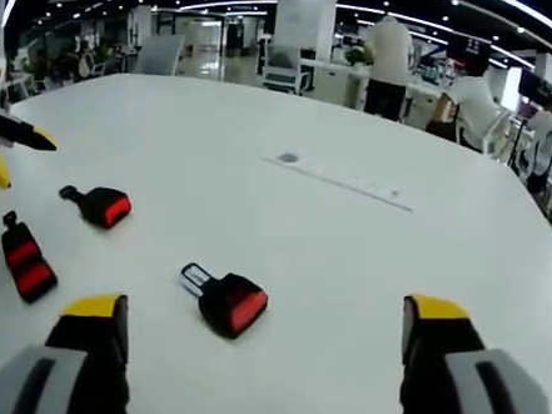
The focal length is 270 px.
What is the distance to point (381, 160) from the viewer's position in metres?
0.573

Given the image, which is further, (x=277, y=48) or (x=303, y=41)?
(x=303, y=41)

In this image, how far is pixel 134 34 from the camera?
4.596 meters

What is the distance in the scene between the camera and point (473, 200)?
0.471 meters

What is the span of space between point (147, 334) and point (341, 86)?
323.7cm

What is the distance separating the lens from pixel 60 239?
256 millimetres

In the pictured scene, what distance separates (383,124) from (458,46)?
274.3 cm

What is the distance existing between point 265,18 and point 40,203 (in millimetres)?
6617

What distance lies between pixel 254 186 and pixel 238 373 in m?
0.290

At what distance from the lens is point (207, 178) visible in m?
0.422

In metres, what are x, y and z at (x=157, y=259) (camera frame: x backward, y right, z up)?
(-0.270, -0.131, -0.061)

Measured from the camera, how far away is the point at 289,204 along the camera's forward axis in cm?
39.0

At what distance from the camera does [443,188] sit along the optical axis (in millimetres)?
499

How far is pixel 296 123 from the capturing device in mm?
726

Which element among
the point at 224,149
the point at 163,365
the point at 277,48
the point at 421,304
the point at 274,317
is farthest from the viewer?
the point at 277,48

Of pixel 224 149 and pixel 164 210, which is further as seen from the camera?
pixel 224 149

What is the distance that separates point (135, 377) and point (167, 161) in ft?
1.259

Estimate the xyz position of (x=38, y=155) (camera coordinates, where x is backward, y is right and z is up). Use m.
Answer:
(-0.418, -0.551, 0.104)

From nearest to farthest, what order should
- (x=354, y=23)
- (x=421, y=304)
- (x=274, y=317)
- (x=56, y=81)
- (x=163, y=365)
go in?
(x=421, y=304)
(x=163, y=365)
(x=274, y=317)
(x=56, y=81)
(x=354, y=23)

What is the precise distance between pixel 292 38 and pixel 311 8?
29.97 inches

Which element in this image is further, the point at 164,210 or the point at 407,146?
the point at 407,146

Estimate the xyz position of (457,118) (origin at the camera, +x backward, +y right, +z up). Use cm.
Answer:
(-195.2, 173.3, 77.6)

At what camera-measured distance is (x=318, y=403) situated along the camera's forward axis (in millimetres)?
167
